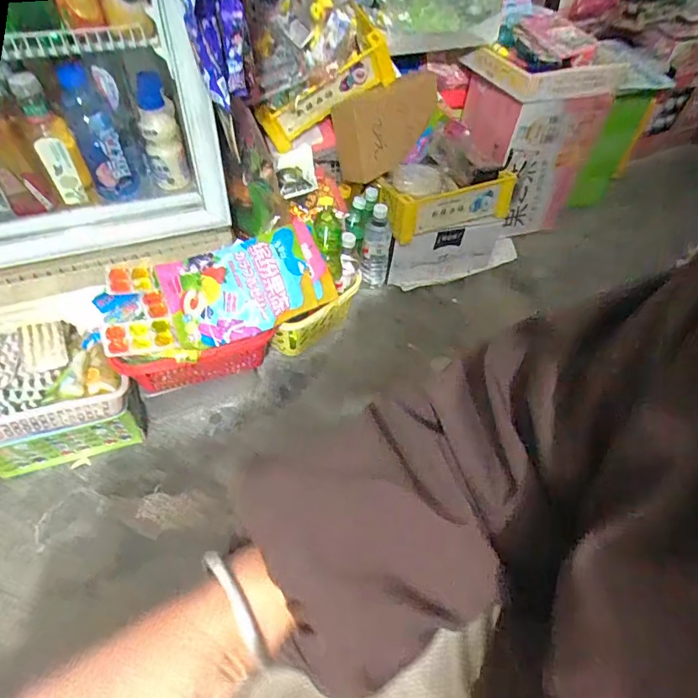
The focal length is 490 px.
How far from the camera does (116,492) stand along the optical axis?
847 mm

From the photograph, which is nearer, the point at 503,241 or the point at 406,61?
the point at 406,61

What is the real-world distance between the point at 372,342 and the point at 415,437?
0.82 metres

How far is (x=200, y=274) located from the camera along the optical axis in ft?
2.66

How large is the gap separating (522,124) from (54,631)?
1.28 metres

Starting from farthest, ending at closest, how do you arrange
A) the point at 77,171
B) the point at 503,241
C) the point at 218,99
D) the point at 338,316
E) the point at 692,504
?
1. the point at 503,241
2. the point at 338,316
3. the point at 77,171
4. the point at 218,99
5. the point at 692,504

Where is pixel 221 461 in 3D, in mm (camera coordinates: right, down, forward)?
(-237, 209, 908)

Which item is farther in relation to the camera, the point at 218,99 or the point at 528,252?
the point at 528,252

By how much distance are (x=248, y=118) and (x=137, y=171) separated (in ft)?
0.84

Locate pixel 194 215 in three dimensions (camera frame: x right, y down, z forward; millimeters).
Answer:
(-265, -229, 836)

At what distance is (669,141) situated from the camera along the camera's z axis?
4.890 ft

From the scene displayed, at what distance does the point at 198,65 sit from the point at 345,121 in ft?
1.56

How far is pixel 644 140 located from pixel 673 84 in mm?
139

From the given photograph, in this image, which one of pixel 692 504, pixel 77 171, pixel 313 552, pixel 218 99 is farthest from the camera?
pixel 313 552

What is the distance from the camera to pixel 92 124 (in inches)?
30.04

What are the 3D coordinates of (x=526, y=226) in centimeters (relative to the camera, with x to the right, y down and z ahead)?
(47.3, -32.5, 129.5)

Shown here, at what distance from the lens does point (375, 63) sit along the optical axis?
0.90 metres

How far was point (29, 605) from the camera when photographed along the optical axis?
75.3 centimetres

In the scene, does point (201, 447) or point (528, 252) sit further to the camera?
point (528, 252)

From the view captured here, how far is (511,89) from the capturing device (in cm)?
97.6

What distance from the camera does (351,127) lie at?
104.5 cm

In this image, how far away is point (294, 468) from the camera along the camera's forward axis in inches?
37.74

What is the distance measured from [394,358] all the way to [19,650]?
2.720ft
